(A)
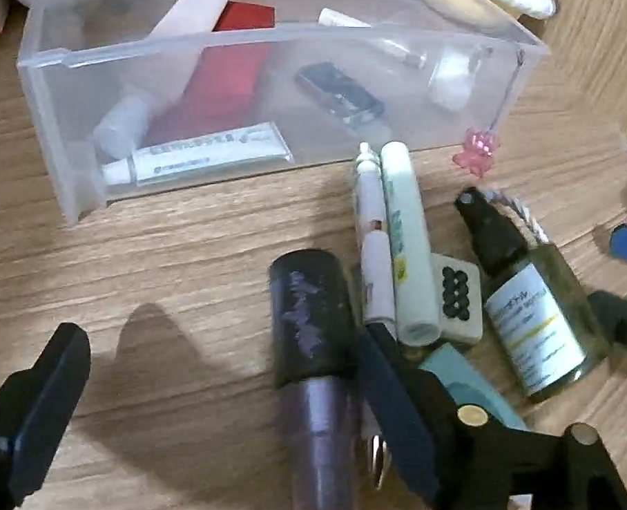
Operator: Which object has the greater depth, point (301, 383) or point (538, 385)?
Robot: Point (538, 385).
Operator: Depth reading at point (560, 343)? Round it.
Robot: ~14 centimeters.
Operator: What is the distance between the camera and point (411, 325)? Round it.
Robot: ~14 centimeters.
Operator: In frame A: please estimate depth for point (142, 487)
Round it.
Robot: ~11 centimeters.
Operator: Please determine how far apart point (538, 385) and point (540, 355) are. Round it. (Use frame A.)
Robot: ~1 centimeter.
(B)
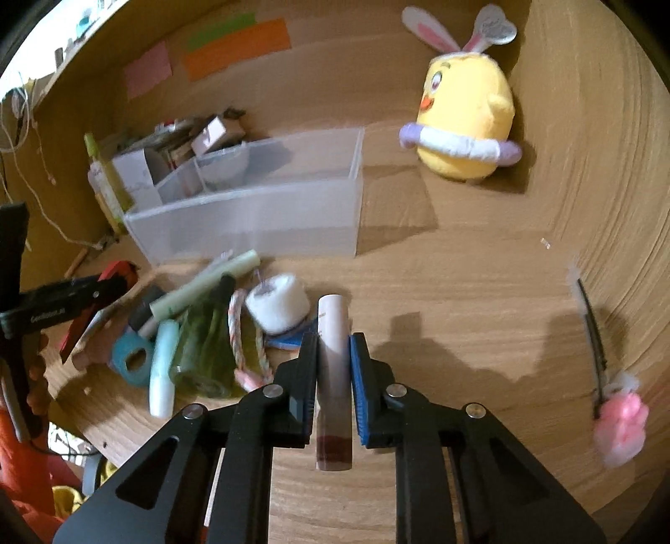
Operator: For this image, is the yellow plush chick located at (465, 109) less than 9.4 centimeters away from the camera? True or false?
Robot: False.
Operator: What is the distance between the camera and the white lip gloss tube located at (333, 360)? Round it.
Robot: ~10 centimeters.
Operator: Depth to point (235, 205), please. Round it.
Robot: ~19 centimeters.
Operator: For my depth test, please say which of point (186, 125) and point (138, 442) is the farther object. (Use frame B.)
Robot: Point (186, 125).
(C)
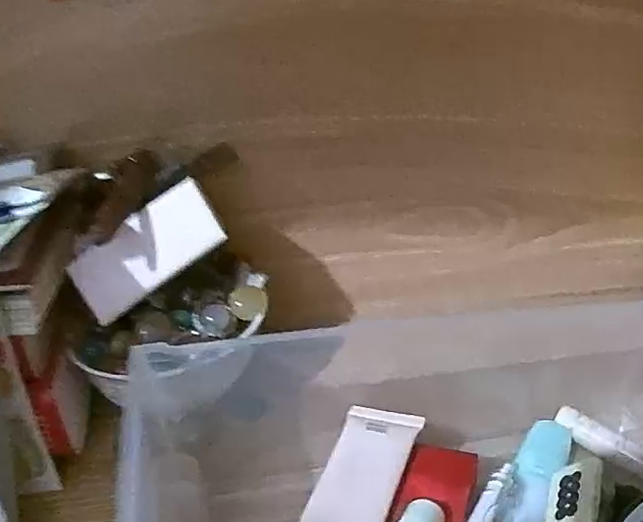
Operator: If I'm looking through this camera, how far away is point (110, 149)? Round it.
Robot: ~32 centimeters.
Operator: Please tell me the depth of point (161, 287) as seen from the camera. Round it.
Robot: ~29 centimeters.
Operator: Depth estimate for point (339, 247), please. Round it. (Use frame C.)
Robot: ~37 centimeters.
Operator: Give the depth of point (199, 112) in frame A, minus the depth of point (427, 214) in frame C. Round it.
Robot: -23 centimeters.
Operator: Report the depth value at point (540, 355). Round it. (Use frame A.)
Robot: ~14 centimeters.
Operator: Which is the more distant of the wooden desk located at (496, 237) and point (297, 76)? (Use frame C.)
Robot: The wooden desk located at (496, 237).
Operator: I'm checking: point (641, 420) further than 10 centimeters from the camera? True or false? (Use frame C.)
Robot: True.
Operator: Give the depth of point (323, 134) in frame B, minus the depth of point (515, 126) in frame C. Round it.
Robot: -7 centimeters.
